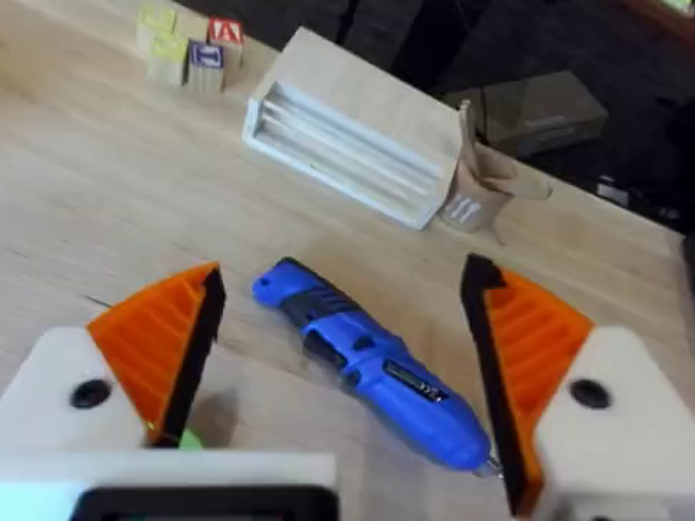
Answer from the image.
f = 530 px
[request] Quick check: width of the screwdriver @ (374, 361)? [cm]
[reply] 5.2 cm.
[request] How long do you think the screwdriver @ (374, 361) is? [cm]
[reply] 22.4 cm.
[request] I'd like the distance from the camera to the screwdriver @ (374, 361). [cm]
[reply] 38.0 cm.
